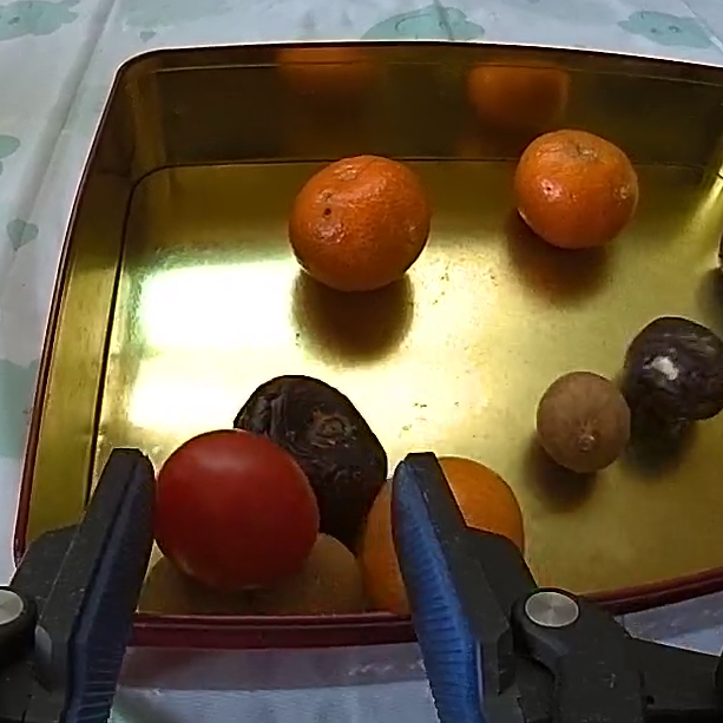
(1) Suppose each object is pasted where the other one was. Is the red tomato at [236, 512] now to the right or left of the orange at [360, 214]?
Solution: right
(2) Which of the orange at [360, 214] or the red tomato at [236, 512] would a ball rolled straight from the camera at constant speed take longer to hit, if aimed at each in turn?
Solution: the orange
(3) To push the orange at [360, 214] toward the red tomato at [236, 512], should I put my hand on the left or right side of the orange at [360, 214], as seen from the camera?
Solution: right
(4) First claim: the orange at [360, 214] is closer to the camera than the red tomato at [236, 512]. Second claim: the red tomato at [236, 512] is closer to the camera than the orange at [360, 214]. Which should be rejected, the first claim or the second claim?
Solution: the first claim
